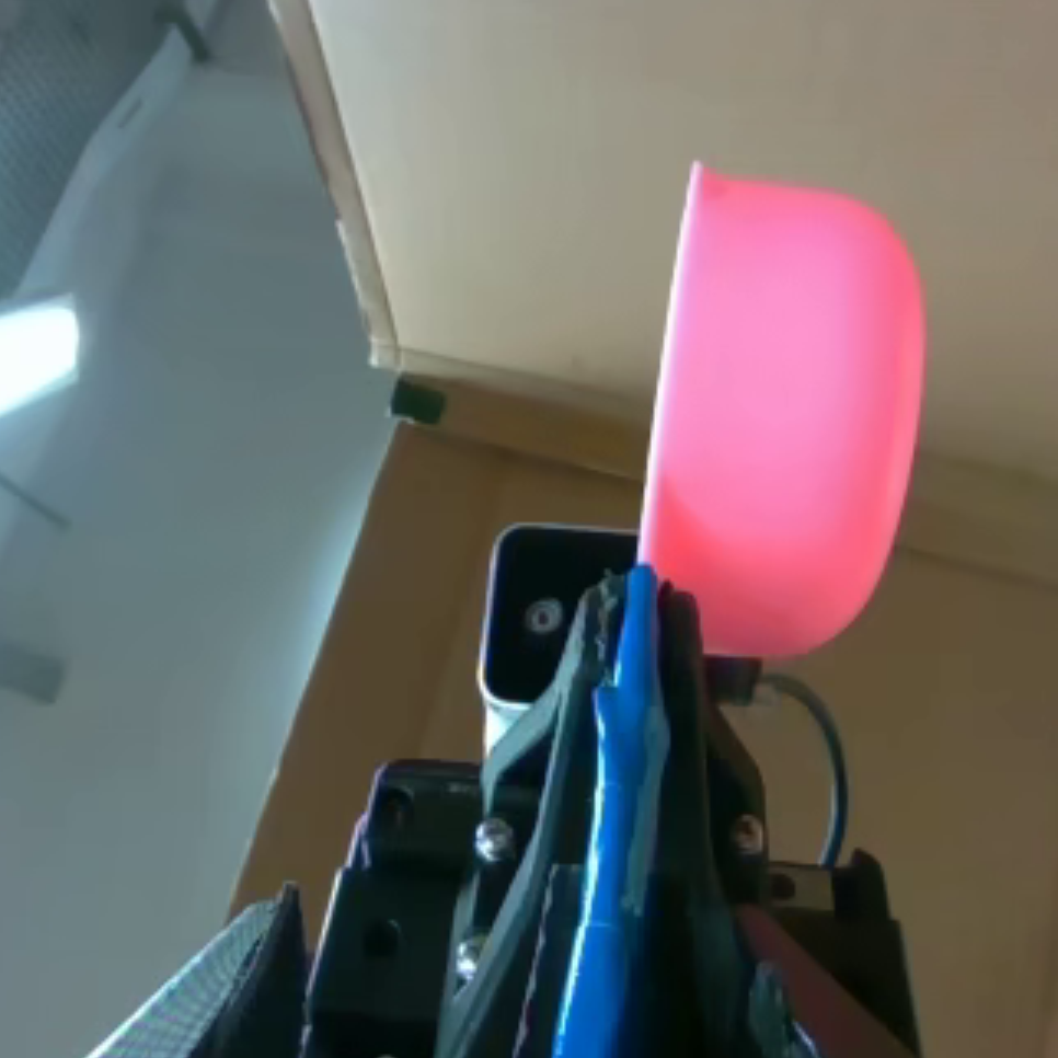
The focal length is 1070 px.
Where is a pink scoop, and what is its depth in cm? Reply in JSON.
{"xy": [786, 418], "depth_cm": 14.0}
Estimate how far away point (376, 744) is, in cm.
107.7
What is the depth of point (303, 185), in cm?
259.0
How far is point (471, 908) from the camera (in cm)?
16.7
